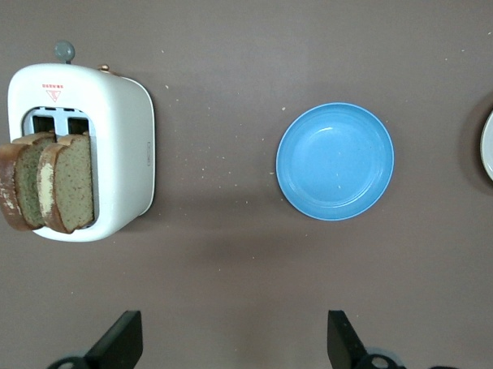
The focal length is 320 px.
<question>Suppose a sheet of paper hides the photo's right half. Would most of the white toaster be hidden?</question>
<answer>no</answer>
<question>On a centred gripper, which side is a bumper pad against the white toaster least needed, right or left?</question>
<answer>right</answer>
